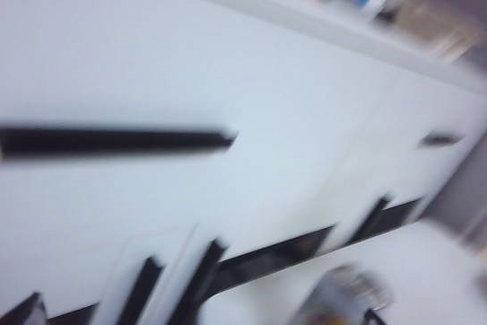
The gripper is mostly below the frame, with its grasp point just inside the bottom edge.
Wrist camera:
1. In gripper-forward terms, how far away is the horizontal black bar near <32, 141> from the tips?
0.103m
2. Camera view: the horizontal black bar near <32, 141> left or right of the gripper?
left
